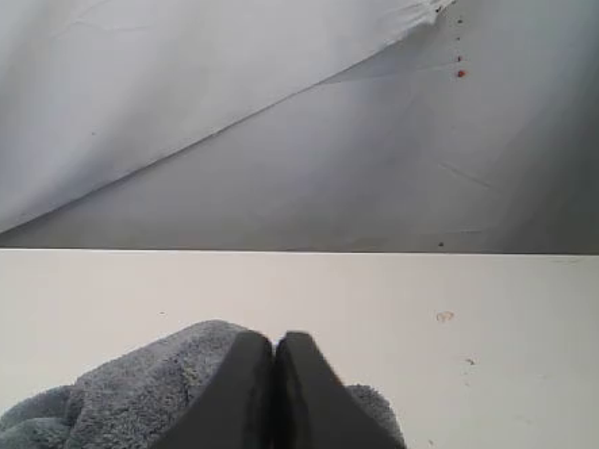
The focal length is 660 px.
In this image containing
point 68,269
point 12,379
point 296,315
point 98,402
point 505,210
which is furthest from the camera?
point 505,210

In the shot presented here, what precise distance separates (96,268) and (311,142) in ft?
1.249

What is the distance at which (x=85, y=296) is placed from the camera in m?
0.636

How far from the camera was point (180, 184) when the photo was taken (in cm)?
100.0

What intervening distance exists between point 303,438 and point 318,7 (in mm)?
830

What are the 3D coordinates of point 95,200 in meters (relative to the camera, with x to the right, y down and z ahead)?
(-0.317, -0.037, 1.021)

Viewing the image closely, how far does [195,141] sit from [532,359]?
589 mm

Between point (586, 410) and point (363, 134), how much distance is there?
545mm

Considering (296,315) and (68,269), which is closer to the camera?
(296,315)

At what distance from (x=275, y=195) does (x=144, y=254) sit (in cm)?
31.1

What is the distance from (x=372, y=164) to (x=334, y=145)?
61mm

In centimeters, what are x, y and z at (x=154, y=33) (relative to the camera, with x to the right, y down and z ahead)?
(-19.4, -25.6, 88.8)

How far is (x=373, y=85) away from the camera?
0.901m

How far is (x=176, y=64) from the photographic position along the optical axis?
90.6cm

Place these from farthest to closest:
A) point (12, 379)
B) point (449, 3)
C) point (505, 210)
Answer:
point (505, 210)
point (449, 3)
point (12, 379)

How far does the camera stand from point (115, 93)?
36.71 inches

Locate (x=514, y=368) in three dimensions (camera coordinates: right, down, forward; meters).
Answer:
(0.161, 0.108, 0.512)

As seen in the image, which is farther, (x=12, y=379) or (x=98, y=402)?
(x=12, y=379)

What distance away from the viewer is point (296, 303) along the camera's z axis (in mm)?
614

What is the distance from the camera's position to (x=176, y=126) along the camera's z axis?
951mm

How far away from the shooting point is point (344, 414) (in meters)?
0.087

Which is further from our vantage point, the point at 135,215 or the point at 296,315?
the point at 135,215

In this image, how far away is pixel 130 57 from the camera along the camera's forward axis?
906 millimetres
